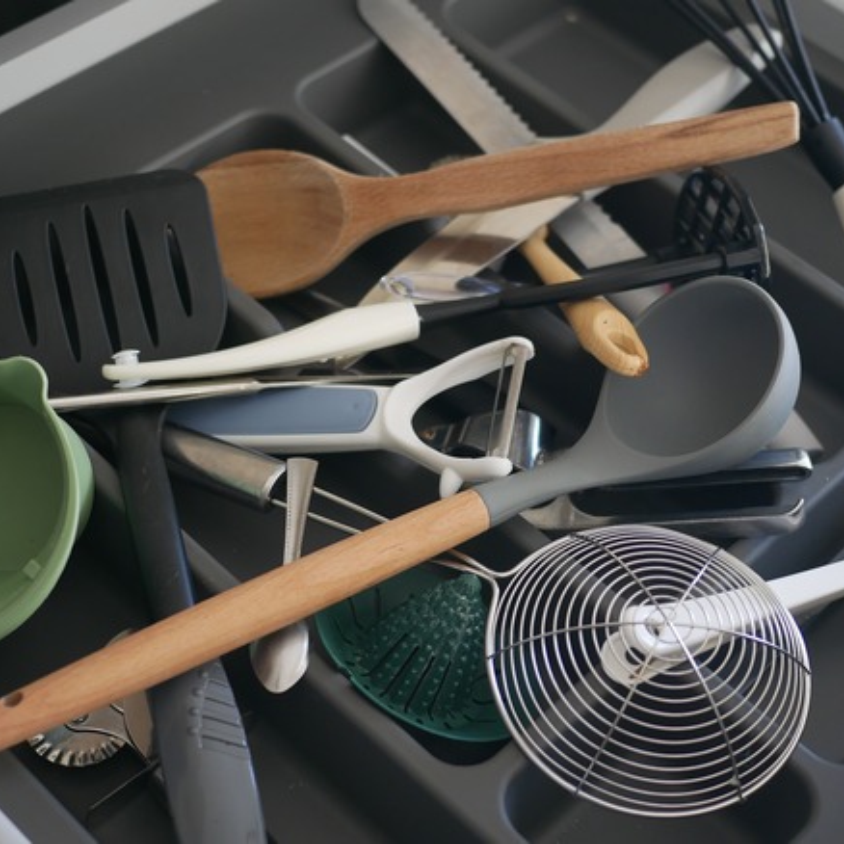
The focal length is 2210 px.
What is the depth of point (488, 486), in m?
0.722
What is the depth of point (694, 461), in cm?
74.6
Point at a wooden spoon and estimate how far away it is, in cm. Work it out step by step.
Location: (343, 207)
Endpoints: (216, 230), (794, 126)
Size in pixels = √((794 − 216)² + (230 − 126)²) = 587 px
Actual size ≈ 21.6 cm
Depth = focal length × actual size ÷ size in pixels = 2210 × 21.6 ÷ 587 = 81.3 cm
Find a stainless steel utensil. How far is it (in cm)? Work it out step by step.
Location: (291, 638)
Endpoints: (276, 692), (303, 457)
Size in pixels = √((303 − 276)² + (692 − 457)²) = 237 px
Actual size ≈ 7.6 cm
Depth = focal length × actual size ÷ size in pixels = 2210 × 7.6 ÷ 237 = 70.9 cm
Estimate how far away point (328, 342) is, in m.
0.757
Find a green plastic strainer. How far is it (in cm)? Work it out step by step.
Location: (419, 652)
Endpoints: (359, 594), (507, 737)
Size in pixels = √((507 − 359)² + (737 − 594)²) = 206 px
Actual size ≈ 6.8 cm
Depth = focal length × actual size ÷ size in pixels = 2210 × 6.8 ÷ 206 = 73.0 cm
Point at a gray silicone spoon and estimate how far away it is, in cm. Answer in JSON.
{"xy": [623, 444], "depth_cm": 75.9}
